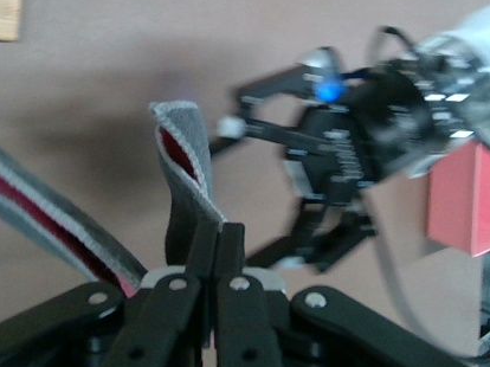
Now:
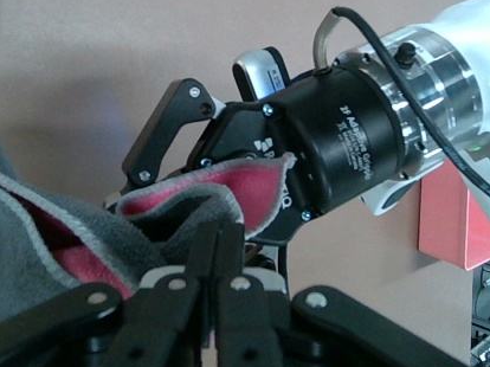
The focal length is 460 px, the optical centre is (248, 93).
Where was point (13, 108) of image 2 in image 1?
[42, 100]
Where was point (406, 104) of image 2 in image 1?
moved
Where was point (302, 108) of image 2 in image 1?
moved
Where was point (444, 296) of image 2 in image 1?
[453, 282]
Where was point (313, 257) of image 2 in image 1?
hidden
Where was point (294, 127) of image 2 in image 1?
moved
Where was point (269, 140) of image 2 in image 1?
moved
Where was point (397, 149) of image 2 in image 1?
moved
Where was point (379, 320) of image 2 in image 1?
on the gripper
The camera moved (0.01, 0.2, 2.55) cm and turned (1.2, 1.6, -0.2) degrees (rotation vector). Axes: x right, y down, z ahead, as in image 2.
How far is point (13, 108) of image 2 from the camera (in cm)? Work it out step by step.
Same point in image 1: (42, 100)
Lens distortion: small
With the camera's turn undone = (42, 100) rotated by (-1.2, -1.6, 0.2) degrees = (26, 109)
Shift in x = 26 - 13 = 13 px
Pixels from centre = 26 - 248 = -222 px
Depth = (focal length × move right - pixels from centre × move ahead) / shift = (460 × 0.01 - (-222) × 2.55) / 13 = (4.6 - (-566.1)) / 13 = 570.7 / 13 = 43.9 cm
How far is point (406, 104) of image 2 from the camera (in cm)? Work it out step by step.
Same point in image 1: it moved, so can't triangulate
Depth ≈ 25.4 cm
